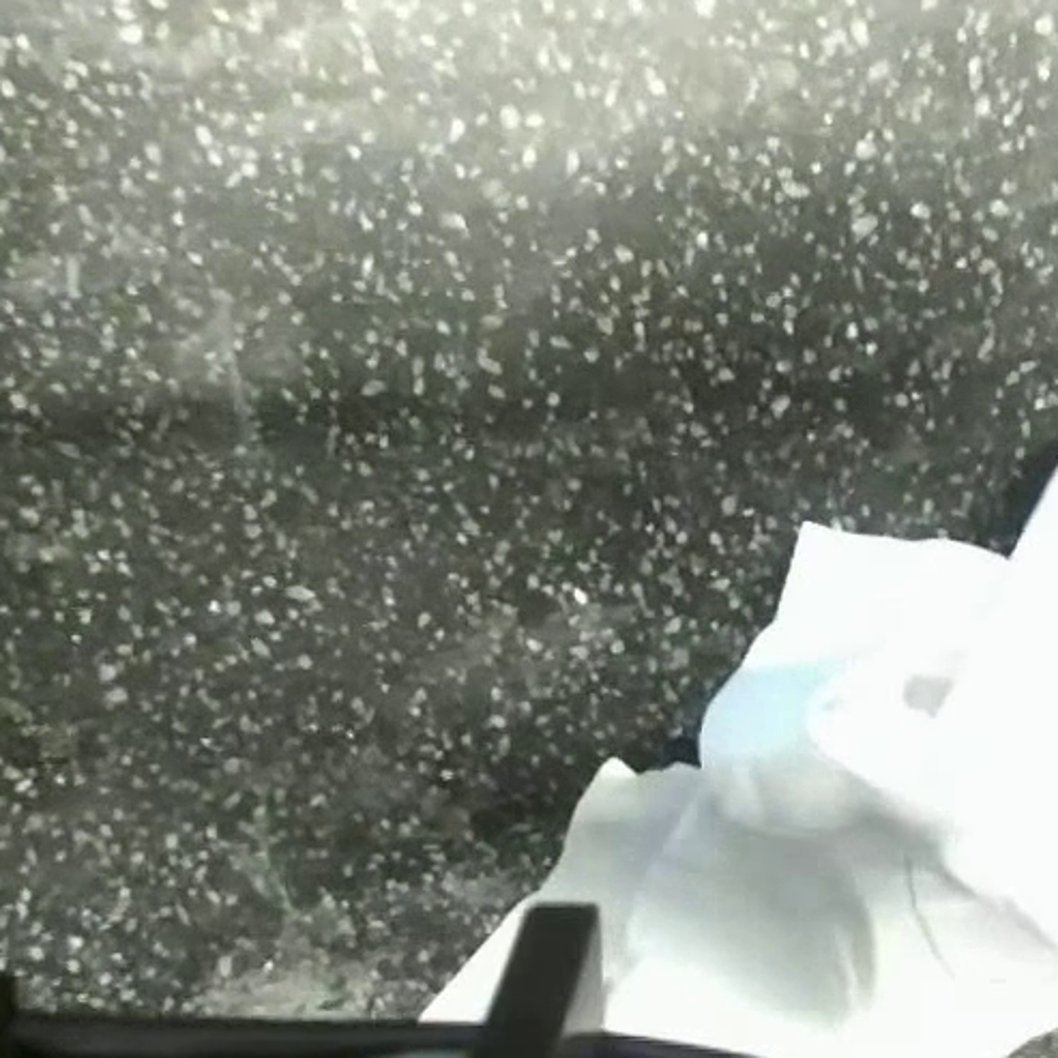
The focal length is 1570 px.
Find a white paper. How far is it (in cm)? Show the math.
Position in the image: (1005, 747)
Opposite edges: (792, 558), (1032, 1038)
Span in pixels = √((1032 − 792)² + (1038 − 558)²) = 537 px
Actual span ≈ 9.4 cm
Depth = focal length × actual span ÷ span in pixels = 1570 × 9.4 ÷ 537 = 27.5 cm
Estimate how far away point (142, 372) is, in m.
0.251
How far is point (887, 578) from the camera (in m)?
0.259
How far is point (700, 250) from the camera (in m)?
0.247
